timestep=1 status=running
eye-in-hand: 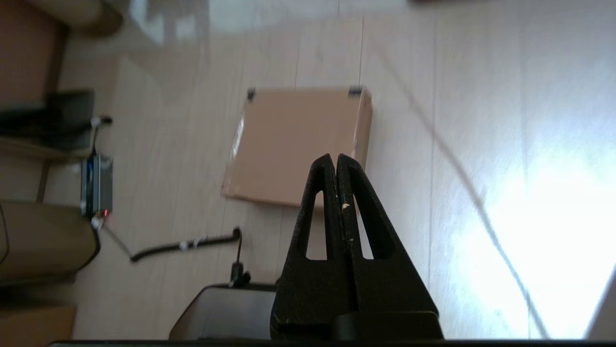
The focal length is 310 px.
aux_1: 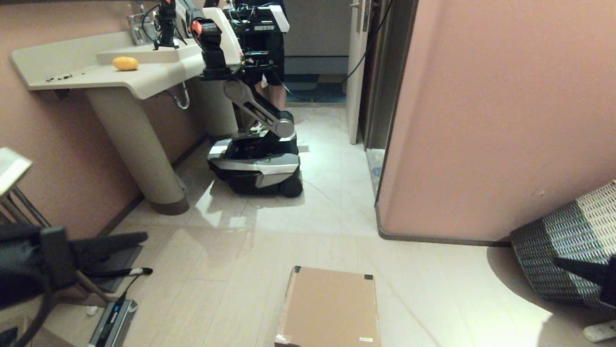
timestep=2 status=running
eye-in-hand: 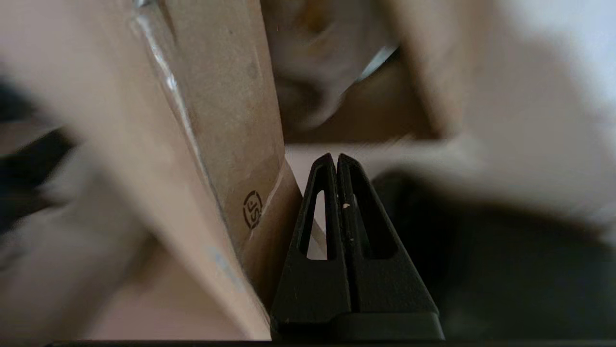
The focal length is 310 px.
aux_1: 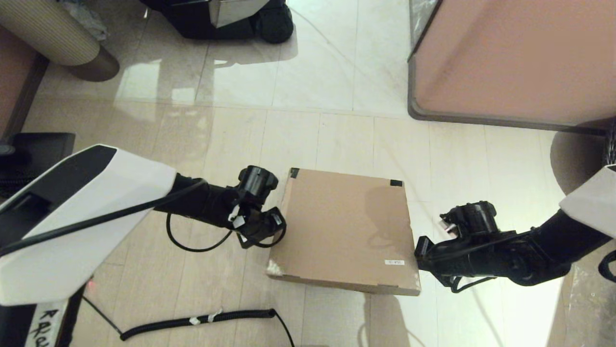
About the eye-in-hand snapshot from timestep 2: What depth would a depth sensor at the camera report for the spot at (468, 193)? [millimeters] 429 mm
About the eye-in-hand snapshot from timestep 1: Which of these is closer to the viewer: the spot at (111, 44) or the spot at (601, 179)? the spot at (601, 179)
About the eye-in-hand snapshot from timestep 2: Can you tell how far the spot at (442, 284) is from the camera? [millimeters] 365 mm
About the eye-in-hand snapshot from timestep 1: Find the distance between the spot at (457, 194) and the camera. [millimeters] 764 mm
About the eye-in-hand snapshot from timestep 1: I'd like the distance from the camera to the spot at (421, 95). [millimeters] 839 mm
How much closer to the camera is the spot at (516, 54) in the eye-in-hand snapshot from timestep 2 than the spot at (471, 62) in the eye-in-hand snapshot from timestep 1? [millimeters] 543 mm
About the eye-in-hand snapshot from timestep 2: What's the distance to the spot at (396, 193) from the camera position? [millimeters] 436 mm
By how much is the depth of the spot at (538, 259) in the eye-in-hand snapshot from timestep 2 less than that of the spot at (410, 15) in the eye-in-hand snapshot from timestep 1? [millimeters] 524 mm
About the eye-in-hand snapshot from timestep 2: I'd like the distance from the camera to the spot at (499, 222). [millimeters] 400 mm
